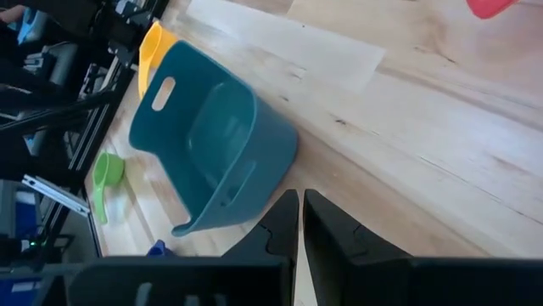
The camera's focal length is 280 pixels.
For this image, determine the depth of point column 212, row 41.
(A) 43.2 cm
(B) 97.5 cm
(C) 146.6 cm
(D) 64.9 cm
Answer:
(A)
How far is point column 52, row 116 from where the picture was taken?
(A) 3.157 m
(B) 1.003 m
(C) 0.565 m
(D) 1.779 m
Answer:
(C)
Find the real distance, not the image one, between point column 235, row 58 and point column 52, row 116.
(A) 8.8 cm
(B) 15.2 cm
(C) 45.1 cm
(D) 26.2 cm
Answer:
(C)
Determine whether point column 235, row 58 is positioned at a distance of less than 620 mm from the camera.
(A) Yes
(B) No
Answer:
(A)
